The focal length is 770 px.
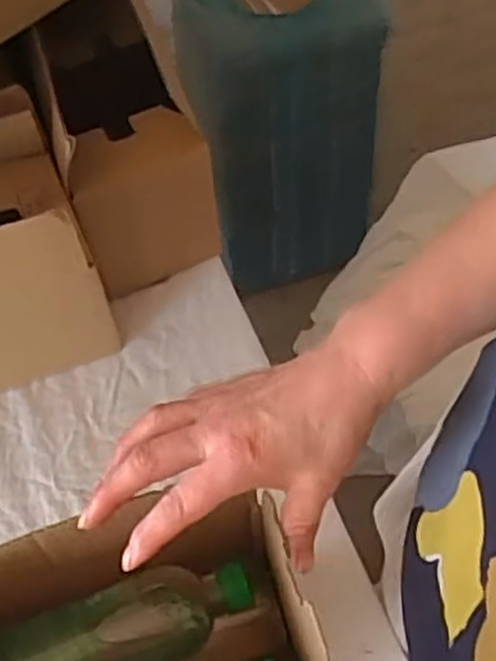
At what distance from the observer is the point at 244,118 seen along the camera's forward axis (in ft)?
4.118

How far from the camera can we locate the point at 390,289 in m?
0.408

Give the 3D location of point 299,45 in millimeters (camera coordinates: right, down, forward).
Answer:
(79, -439, 1159)

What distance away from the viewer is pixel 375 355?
39.9 centimetres

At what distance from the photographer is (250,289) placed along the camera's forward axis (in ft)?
5.071

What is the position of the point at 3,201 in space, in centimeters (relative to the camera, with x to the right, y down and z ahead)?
(-20.5, -10.8, 64.3)

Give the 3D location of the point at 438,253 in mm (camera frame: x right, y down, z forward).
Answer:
(102, -42, 409)

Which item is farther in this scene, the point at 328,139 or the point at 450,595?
the point at 328,139

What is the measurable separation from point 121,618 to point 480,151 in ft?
2.433

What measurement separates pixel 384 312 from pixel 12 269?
33.2 centimetres

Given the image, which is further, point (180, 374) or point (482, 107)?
point (482, 107)

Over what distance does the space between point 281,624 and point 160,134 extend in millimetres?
407

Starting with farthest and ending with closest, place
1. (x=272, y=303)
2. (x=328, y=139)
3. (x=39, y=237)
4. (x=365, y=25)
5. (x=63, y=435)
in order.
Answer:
1. (x=272, y=303)
2. (x=328, y=139)
3. (x=365, y=25)
4. (x=63, y=435)
5. (x=39, y=237)

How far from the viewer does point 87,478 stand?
2.299 feet

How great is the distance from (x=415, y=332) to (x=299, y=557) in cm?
14.2

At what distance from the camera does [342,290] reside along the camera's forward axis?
45.11 inches

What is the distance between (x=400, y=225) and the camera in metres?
1.061

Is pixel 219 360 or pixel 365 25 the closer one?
pixel 219 360

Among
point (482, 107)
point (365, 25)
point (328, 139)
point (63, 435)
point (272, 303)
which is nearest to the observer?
point (63, 435)

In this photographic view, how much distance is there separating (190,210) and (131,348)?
145 millimetres

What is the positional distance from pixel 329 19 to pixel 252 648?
37.15 inches

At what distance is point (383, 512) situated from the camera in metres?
0.585

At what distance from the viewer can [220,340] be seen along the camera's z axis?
0.775 m
